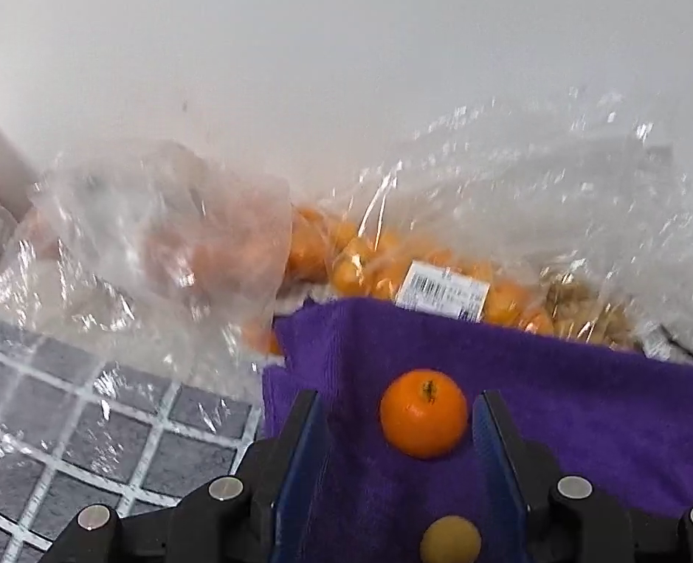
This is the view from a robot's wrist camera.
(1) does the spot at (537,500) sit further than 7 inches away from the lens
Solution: No.
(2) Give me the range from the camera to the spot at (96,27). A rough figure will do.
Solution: 13 inches.
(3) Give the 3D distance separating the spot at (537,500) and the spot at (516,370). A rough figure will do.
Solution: 8 inches.
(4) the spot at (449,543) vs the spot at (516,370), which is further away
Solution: The spot at (516,370).
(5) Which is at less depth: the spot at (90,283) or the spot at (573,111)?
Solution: The spot at (90,283).
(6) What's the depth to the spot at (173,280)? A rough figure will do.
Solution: 9 inches.
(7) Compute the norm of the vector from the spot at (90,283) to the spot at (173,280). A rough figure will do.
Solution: 2 inches.
